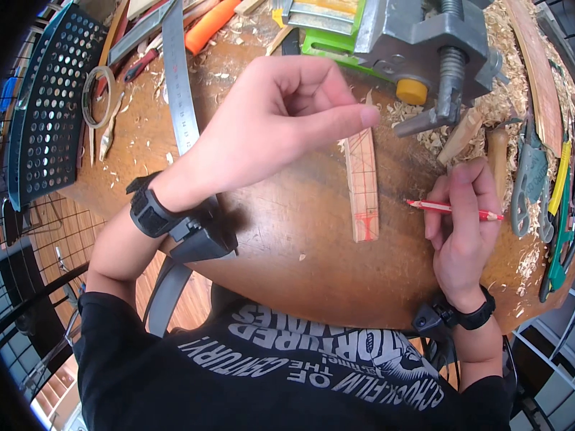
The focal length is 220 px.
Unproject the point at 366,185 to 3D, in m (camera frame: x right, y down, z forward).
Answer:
(0.067, -0.026, 0.180)

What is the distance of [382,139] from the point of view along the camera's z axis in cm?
18.1

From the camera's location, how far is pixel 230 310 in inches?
11.59

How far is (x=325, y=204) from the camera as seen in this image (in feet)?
0.656

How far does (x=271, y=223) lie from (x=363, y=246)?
9.3cm

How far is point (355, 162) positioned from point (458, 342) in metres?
0.293

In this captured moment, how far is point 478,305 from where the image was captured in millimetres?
141

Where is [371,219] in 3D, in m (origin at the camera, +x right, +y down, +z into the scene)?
(0.074, 0.003, 0.186)

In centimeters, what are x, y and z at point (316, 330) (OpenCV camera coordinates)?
(3.6, 15.5, 26.6)

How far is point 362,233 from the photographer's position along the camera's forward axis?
0.623ft

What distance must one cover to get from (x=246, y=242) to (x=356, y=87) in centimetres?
18.3

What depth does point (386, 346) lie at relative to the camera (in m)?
0.208

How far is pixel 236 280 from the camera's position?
22.9 cm

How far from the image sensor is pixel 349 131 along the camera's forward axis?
4.67 inches

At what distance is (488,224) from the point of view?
0.362 feet
